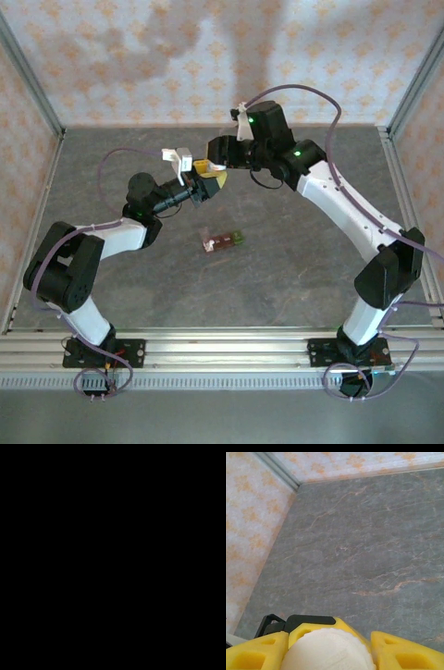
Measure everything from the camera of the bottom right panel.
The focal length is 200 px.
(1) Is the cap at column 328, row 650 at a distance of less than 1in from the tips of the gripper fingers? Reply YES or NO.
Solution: YES
